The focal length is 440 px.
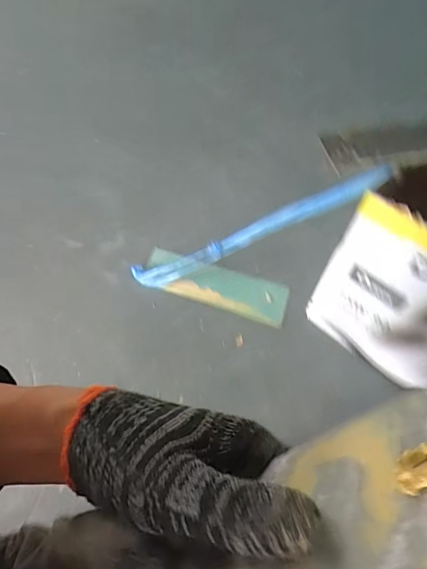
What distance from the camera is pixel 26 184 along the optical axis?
118.8 cm

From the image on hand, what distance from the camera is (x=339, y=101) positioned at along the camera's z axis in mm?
1228

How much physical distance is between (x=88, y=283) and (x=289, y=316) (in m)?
0.473

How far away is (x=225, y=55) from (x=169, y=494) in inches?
44.00

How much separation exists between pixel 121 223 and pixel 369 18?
0.782 m

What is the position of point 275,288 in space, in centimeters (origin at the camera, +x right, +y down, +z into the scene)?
(13.4, 0.8, 94.9)

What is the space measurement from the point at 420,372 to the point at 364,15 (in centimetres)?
85.5

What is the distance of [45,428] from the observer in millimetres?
237

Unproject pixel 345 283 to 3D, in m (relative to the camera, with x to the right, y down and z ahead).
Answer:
(0.231, -0.002, 0.761)

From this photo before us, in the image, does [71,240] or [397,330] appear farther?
[71,240]

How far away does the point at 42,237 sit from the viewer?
0.995 m

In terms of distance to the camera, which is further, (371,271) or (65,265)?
(65,265)

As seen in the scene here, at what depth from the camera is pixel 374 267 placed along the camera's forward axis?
69.7cm

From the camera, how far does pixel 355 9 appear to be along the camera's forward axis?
1.039m

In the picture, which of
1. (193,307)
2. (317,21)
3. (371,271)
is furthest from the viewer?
(317,21)

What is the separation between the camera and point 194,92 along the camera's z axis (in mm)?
1154

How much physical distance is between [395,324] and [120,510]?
660 mm

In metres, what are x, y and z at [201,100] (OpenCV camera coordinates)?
(-0.033, -0.498, 1.181)

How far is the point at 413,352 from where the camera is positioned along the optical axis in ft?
2.501

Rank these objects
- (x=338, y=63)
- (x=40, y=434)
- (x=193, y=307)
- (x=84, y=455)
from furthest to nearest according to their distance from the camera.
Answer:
(x=338, y=63) > (x=193, y=307) > (x=40, y=434) > (x=84, y=455)

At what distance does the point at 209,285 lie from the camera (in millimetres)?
957

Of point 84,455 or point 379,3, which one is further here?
point 379,3

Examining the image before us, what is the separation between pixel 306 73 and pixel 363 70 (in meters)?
0.179
